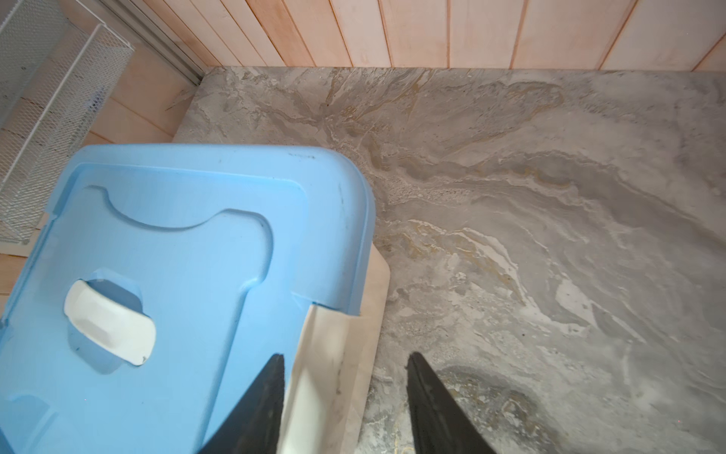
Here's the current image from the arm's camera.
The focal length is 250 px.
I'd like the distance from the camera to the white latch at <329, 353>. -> 0.11 m.
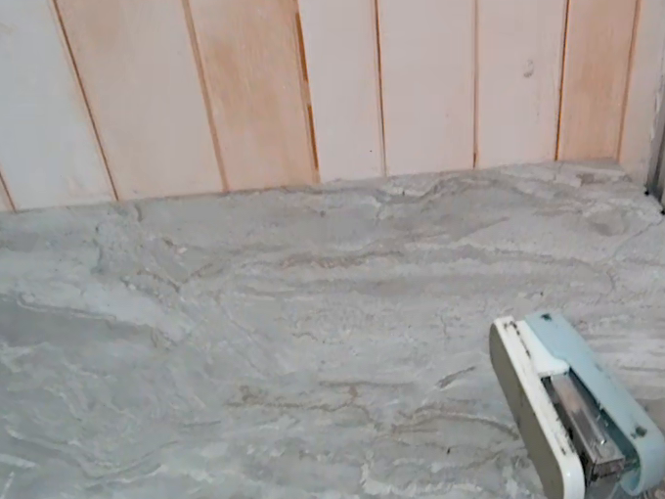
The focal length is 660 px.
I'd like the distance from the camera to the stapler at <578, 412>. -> 0.27 m.
